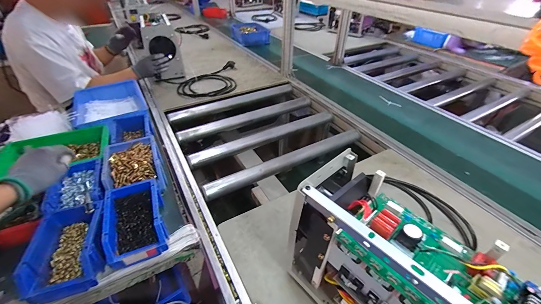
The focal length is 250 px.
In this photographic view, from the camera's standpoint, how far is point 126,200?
54.9 cm

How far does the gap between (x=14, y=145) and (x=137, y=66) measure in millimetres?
650

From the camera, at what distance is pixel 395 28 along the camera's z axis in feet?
7.95

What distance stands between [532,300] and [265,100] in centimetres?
107.5

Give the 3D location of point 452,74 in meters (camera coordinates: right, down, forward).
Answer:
(1.107, -0.472, 1.496)

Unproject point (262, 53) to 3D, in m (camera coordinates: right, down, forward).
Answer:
(-0.063, -0.736, 1.837)

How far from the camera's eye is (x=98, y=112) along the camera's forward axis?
97.1 cm

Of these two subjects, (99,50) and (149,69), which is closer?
(149,69)

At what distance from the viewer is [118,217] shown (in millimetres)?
524

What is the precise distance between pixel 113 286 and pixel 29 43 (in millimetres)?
1215

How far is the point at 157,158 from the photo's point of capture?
0.62 meters

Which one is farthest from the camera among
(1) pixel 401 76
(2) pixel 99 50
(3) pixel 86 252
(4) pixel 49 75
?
(2) pixel 99 50

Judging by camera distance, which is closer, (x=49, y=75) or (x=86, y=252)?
(x=86, y=252)

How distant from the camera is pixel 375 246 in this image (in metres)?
0.28

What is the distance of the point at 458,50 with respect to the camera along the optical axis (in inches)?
61.46

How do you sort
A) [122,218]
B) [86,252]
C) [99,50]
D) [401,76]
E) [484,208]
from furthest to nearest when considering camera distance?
[99,50], [401,76], [484,208], [122,218], [86,252]

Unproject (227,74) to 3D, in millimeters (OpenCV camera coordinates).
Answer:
(-238, -427, 1354)

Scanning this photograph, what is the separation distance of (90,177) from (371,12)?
0.92 meters

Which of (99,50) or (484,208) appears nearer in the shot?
(484,208)

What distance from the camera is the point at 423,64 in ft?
4.82

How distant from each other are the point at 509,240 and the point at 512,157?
1.341 feet

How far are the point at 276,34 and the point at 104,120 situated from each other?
1750mm

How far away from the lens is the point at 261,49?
1.82 metres
